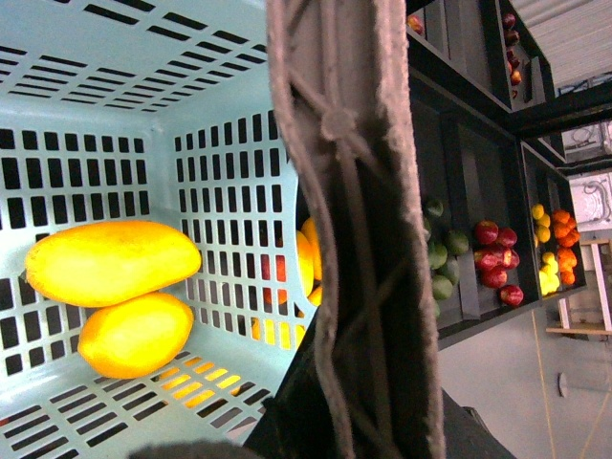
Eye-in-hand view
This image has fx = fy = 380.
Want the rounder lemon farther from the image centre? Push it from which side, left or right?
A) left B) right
B
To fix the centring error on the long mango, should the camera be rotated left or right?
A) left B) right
A
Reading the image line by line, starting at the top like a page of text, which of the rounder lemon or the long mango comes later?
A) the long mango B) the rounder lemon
B
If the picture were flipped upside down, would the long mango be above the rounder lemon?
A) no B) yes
A
